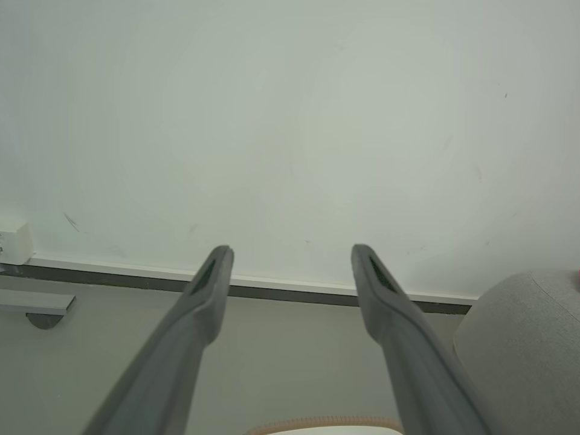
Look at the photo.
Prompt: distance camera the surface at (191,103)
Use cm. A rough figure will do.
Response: Close to 56 cm.

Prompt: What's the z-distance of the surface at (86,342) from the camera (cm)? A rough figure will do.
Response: Estimated at 58 cm.

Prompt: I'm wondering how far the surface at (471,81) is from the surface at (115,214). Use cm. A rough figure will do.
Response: I get 79 cm.

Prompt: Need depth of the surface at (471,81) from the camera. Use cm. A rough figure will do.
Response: Estimated at 58 cm.

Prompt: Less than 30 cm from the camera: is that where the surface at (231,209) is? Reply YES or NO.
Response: NO.

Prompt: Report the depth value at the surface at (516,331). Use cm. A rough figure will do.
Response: Maybe 49 cm.

